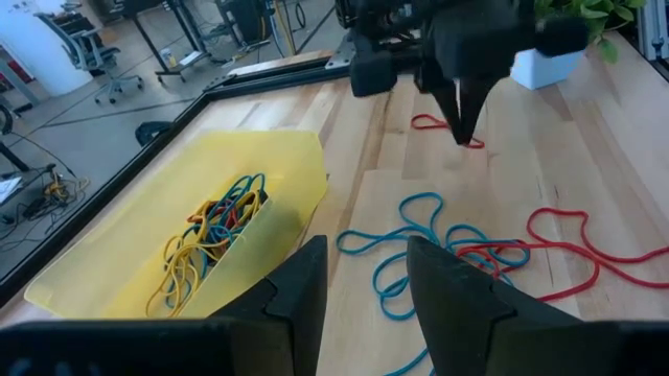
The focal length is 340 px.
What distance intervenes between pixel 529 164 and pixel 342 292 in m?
0.22

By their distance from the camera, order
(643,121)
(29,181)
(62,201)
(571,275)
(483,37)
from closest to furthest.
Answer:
(483,37), (571,275), (643,121), (62,201), (29,181)

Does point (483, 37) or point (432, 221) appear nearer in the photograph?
point (483, 37)

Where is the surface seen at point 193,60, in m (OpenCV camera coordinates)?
(-1.603, -1.464, 3.755)

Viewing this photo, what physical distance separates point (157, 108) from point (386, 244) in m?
3.73

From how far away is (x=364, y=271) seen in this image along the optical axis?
290mm

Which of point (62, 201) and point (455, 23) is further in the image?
point (62, 201)

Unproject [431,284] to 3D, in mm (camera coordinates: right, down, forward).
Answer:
(23, 23, 85)

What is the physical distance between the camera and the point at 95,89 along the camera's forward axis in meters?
4.03

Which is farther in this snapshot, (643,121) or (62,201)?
(62,201)

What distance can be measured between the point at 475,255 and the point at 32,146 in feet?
14.79

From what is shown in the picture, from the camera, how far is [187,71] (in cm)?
386.2

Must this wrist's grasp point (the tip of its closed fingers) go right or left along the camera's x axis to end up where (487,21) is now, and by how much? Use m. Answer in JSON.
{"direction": "right", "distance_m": 0.085}

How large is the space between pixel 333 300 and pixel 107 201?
1.425 feet

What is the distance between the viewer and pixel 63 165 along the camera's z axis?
9.949 feet

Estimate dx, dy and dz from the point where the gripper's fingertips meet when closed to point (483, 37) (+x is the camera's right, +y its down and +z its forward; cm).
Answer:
(8.1, -11.6, 10.1)

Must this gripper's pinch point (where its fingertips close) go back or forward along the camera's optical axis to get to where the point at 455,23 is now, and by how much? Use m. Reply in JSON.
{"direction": "forward", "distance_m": 0.113}

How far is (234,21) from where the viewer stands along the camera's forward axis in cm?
368.4

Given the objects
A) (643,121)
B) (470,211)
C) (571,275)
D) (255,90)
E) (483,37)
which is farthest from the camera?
(255,90)

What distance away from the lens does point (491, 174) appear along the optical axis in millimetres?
331

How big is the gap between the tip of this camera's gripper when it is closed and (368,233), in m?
0.21

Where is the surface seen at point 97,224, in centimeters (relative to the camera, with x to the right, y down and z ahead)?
(-34.3, 4.7, 47.9)

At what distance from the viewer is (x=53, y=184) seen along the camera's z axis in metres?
2.74

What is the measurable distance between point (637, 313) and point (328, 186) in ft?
0.92

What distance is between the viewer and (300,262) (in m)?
0.08

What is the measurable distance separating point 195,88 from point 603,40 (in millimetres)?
3665

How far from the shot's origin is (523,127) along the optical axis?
1.219 ft
